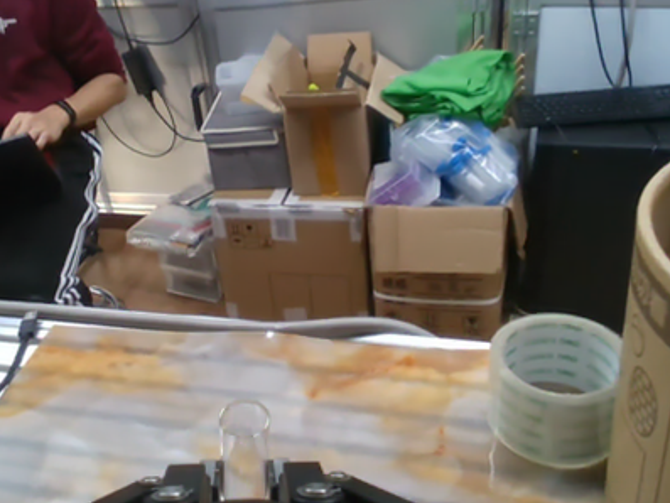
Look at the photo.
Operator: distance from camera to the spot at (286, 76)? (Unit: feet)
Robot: 6.0ft.
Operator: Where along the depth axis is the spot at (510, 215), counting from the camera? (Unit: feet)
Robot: 5.5ft.
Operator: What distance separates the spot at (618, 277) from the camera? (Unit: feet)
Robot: 5.9ft.
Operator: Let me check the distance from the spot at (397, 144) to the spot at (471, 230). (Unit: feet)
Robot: 0.8ft.
